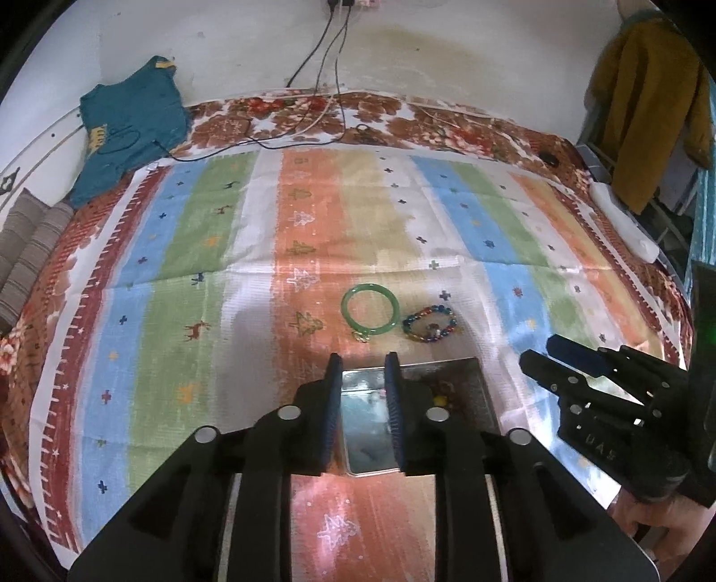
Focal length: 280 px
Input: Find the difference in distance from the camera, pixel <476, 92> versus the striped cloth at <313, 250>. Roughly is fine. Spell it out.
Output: Sixteen inches.
